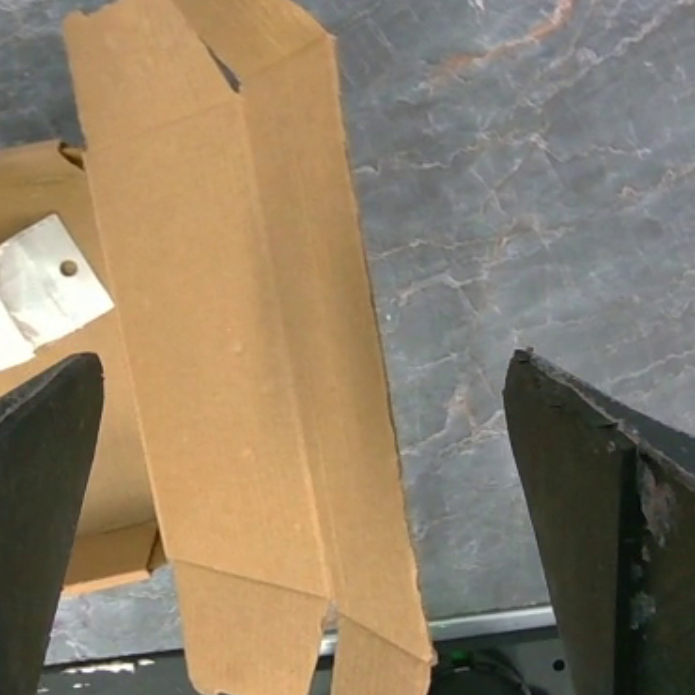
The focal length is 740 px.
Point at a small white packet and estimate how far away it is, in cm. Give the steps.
Location: (34, 292)
Edges: (0, 247), (53, 340)
Size in pixels = √((53 - 0)² + (340 - 247)²) = 107 px
Physical size ≈ 4.9 cm
Depth = focal length × physical size / size in pixels = 740 × 4.9 / 107 = 33.9 cm
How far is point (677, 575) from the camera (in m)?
0.083
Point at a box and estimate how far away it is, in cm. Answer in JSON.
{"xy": [247, 438], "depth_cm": 25.8}
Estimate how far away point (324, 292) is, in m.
0.215
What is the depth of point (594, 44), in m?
0.358
